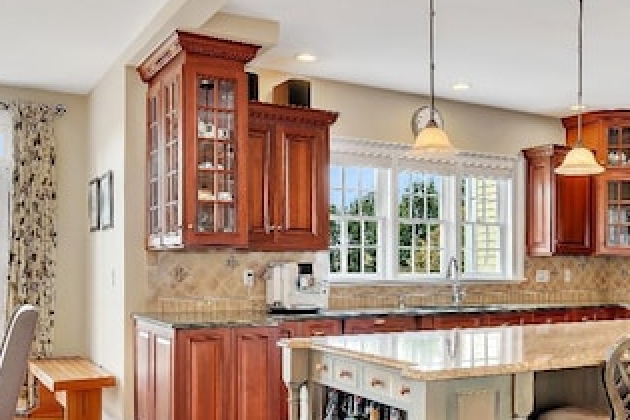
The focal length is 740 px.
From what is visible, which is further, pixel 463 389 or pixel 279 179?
pixel 279 179

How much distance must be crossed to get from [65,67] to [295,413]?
3401mm

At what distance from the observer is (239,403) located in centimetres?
440

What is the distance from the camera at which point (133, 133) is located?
5.07 m

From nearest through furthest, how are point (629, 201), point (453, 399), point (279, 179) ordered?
point (453, 399)
point (279, 179)
point (629, 201)

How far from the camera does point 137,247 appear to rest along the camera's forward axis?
16.3 feet

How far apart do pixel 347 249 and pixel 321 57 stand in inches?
64.5

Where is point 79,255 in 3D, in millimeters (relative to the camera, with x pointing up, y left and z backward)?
(-372, 1907, -6155)

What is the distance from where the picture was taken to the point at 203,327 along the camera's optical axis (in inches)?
169

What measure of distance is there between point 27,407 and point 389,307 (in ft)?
9.67

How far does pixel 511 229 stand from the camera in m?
6.98

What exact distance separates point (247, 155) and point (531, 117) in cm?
354

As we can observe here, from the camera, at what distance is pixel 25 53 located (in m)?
5.13

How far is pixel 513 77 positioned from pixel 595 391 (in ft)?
9.85

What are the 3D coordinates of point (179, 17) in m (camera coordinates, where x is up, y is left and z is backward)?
(1.04, 0.73, -4.11)

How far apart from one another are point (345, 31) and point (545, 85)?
2.12 m

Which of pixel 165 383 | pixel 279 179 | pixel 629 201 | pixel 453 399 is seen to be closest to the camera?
pixel 453 399

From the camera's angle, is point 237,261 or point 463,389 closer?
point 463,389

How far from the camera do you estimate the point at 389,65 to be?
17.9 feet

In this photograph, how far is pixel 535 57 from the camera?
514 cm

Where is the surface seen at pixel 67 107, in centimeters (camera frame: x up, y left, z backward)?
(83, 200, -621)

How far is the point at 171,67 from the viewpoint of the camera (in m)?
4.68

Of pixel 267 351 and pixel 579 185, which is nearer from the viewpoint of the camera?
pixel 267 351
